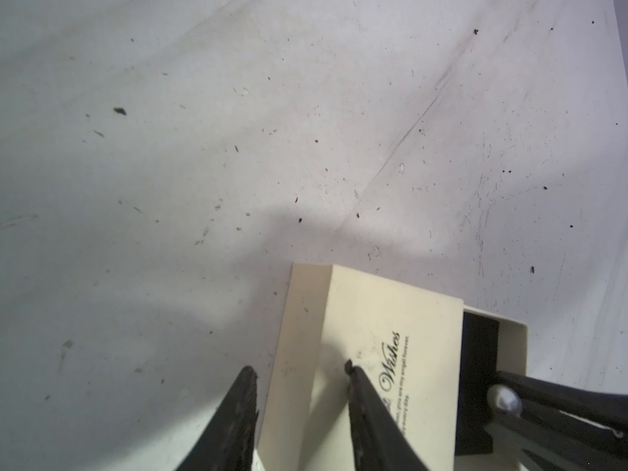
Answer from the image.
estimated depth of the spot at pixel x=33, y=443	8.1 centimetres
the spot at pixel x=602, y=101 or the spot at pixel x=170, y=52 in front	the spot at pixel x=170, y=52
spatial distance the spot at pixel x=48, y=313 to the spot at pixel x=170, y=52	10.2 centimetres
real distance the spot at pixel x=602, y=101 to the spot at pixel x=233, y=437	55.1 centimetres
the spot at pixel x=277, y=327 depth estimate	12.3 centimetres
which farther the spot at pixel x=233, y=437 vs the spot at pixel x=48, y=313	the spot at pixel x=48, y=313
the spot at pixel x=394, y=50 depth estimate	17.2 centimetres
